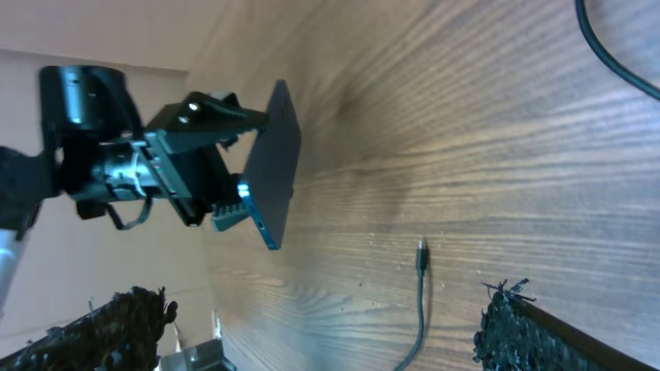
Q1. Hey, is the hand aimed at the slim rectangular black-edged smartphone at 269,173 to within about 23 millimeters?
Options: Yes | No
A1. No

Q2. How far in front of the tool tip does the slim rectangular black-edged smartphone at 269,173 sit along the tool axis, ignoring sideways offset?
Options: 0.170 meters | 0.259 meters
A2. 0.170 meters

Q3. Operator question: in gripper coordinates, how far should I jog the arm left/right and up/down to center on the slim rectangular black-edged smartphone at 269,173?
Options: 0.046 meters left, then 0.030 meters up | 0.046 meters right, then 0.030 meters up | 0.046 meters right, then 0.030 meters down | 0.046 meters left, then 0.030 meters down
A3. 0.046 meters left, then 0.030 meters down

